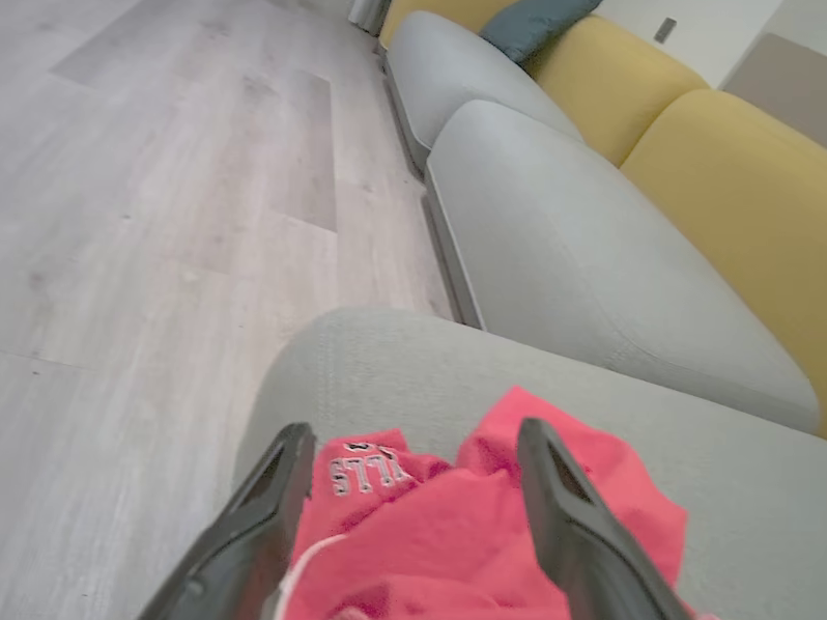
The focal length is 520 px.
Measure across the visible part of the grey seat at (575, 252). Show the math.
Physical size ≈ 91.5 cm
Opposite edges: (430, 190), (774, 338)
Size in pixels = sqrt((774 - 430)^2 + (338 - 190)^2) = 374 px
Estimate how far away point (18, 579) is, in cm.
52.5
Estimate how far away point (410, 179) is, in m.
1.802
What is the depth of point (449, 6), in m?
2.554
